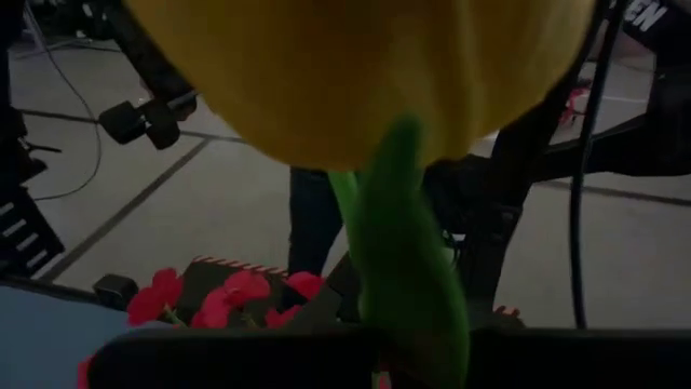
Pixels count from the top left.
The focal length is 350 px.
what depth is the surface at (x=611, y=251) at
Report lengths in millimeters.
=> 1641mm
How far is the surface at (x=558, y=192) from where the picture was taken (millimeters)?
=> 2038mm
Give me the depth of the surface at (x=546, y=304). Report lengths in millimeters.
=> 1402mm
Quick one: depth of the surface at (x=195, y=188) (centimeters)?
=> 184.9cm
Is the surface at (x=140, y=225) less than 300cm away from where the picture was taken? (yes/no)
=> yes
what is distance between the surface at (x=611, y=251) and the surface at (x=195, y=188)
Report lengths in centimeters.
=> 208.8cm
